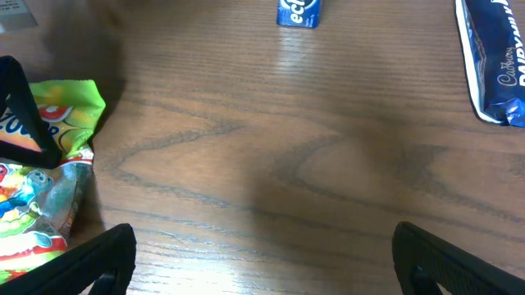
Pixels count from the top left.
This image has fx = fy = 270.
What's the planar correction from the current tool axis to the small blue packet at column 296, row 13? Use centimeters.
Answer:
right: 3.1 centimeters / up: 8.1 centimeters
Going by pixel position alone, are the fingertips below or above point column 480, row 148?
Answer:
below
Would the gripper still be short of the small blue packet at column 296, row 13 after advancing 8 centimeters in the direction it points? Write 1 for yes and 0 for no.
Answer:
1
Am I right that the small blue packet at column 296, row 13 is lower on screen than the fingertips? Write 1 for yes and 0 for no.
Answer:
0
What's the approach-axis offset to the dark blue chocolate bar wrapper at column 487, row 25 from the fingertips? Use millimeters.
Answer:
164 millimeters
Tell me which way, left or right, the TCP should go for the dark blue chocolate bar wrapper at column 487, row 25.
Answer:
right
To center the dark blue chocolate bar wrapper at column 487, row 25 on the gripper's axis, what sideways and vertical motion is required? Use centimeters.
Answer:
right: 18.3 centimeters / up: 7.1 centimeters
